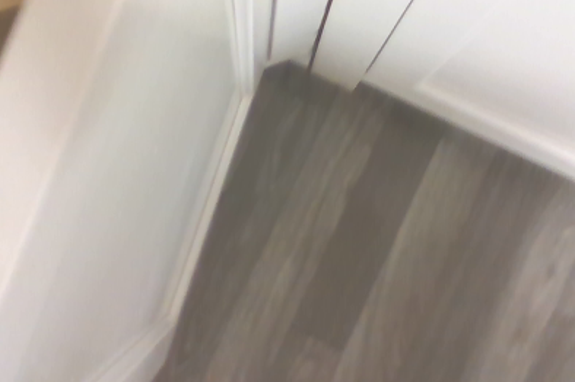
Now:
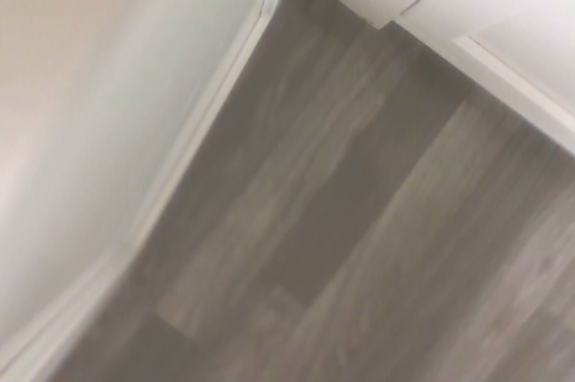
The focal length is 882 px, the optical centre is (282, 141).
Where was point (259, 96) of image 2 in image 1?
[259, 169]
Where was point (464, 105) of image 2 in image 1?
[443, 142]
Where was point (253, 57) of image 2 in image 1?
[247, 136]
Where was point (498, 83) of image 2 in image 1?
[465, 114]
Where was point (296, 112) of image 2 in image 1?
[296, 177]
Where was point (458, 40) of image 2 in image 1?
[420, 82]
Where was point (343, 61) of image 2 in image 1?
[328, 124]
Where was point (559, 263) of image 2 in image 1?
[563, 267]
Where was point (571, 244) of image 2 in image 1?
[569, 247]
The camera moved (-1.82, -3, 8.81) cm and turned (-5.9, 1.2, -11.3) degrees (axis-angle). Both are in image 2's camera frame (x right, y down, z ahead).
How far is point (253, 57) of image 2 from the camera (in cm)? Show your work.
Same point in image 1: (247, 136)
Lens distortion: small
With the camera's turn undone = (247, 136) rotated by (5.9, -1.2, 11.3) degrees = (239, 37)
Shift in y = 37 - 57 = -20 px
Pixels from centre = 37 - 141 = -104 px
Depth = (focal length × move down - pixels from centre × move ahead) / shift = (882 × (-3) - (-104) × 8.81) / (-20) = (-2646 - (-916.24)) / (-20) = -1729.76 / (-20) = 86.5 cm
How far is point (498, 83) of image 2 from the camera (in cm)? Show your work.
Same point in image 1: (465, 114)
Lens distortion: small
With the camera's turn undone = (465, 114) rotated by (5.9, -1.2, 11.3) degrees = (458, 58)
Shift in x = 458 - 498 = -40 px
Pixels from centre = 458 - 282 = 176 px
Depth = (focal length × move right - pixels from centre × move ahead) / shift = (882 × (-1.82) - 176 × 8.81) / (-40) = (-1605.24 - 1550.56) / (-40) = -3155.8 / (-40) = 78.9 cm
